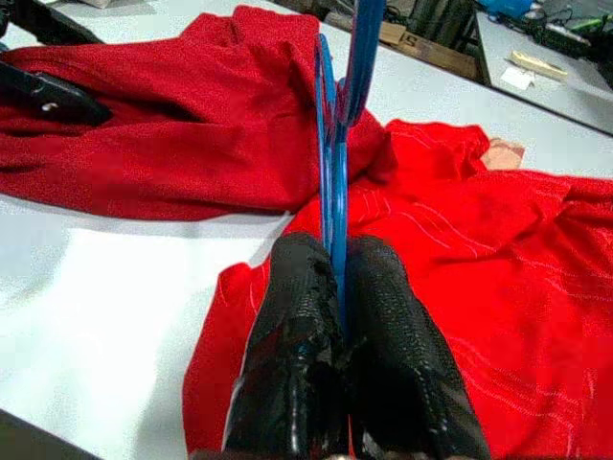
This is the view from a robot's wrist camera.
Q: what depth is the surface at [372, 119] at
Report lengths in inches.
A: ~10.8 inches
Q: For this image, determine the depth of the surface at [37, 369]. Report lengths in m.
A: ~0.168 metres
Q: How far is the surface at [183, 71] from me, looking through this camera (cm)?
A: ~27.4 centimetres
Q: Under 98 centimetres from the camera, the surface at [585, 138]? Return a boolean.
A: true
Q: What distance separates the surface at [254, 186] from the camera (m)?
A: ~0.260 metres
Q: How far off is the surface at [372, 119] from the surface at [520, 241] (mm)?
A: ~131 millimetres
